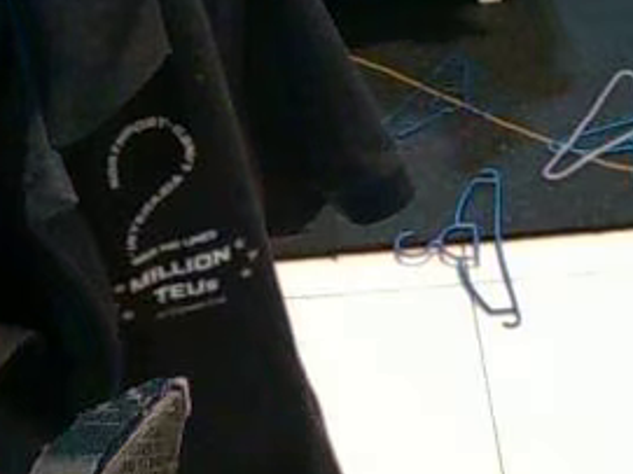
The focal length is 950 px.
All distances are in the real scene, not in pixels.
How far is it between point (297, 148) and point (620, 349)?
2.443 ft

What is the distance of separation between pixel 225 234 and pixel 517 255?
87.0 cm

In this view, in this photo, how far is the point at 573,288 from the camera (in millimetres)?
1175

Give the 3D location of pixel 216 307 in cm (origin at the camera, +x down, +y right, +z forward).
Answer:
(3.2, -4.5, 42.9)

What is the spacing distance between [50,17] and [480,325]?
3.040ft

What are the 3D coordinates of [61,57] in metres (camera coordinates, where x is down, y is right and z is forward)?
(-0.050, -0.071, 0.277)

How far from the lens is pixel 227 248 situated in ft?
1.37

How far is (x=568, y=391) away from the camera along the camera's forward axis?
3.447ft

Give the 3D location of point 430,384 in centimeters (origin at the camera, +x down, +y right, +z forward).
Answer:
(17.1, 13.3, 108.2)

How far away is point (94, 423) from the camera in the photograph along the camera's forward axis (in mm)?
93

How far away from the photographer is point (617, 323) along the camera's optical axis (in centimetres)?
112.2

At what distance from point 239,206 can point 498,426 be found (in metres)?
0.69

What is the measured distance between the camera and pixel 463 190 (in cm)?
133.5

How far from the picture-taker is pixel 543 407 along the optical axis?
3.405 feet

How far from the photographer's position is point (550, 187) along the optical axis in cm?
131.8

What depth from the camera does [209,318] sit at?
43.1cm
